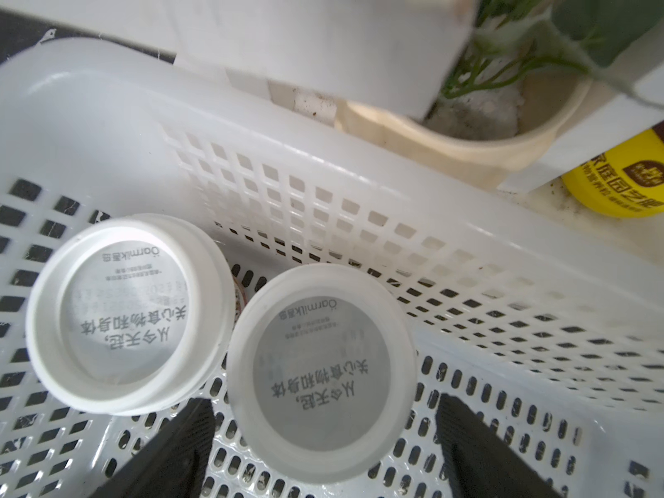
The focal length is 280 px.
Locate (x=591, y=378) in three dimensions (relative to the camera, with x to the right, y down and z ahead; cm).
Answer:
(12.8, 6.0, 14.1)

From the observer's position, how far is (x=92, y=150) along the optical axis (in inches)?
4.33

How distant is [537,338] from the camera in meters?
0.128

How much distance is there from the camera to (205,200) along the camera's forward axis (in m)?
0.145

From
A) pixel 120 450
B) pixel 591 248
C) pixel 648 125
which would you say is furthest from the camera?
pixel 120 450

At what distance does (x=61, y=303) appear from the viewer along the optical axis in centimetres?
9.9

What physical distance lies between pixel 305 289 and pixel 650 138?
165 millimetres

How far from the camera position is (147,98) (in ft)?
0.309

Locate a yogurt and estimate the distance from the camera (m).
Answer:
(322, 345), 0.105 m

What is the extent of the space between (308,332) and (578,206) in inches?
7.29

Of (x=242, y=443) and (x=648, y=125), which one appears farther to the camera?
(x=242, y=443)

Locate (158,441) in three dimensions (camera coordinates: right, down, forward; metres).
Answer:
(-0.043, 0.044, 0.067)

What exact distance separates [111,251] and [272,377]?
77 mm

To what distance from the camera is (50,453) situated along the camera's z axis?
13.9 centimetres

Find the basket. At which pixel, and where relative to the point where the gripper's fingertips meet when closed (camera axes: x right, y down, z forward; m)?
(133, 98), offset (-0.067, -0.100, 0.001)

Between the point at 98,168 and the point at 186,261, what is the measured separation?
0.060 meters

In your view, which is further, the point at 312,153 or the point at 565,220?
the point at 565,220

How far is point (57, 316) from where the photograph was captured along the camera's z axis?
0.098 metres

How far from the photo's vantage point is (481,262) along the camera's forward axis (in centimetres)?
9.7
